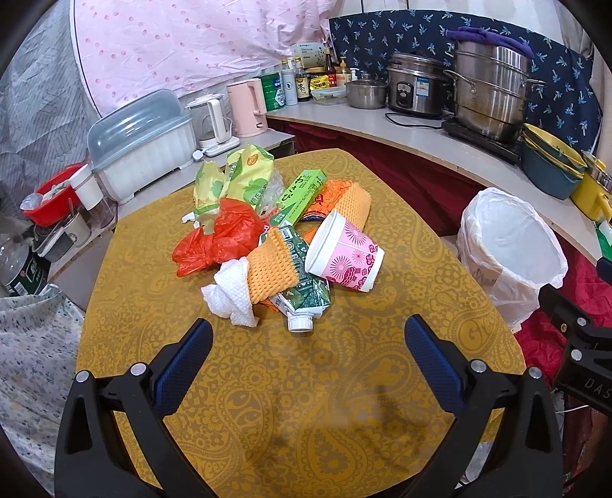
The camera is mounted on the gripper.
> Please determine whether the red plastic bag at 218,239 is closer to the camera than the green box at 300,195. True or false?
true
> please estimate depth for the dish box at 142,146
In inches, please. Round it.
22 inches
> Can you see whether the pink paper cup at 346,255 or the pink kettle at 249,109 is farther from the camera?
the pink kettle
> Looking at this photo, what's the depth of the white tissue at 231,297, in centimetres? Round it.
24 centimetres
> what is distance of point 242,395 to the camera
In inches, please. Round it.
8 inches
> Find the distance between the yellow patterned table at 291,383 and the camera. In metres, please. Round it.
0.22 metres
